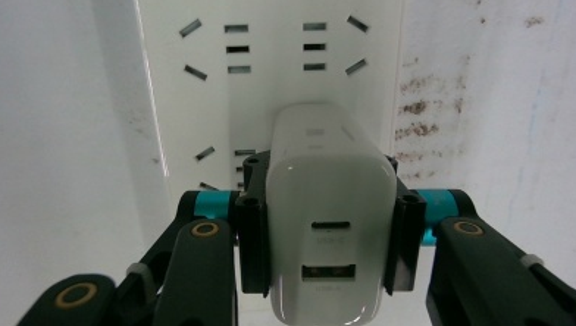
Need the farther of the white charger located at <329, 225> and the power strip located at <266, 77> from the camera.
The power strip.

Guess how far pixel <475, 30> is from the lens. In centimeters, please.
About 13.6 centimeters.

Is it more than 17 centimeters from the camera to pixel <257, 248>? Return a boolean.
False

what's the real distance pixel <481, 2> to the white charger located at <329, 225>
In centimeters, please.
About 12.2 centimeters.

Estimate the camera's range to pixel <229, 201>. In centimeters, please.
About 8.2 centimeters.

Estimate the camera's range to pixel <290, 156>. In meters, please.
About 0.070 meters.

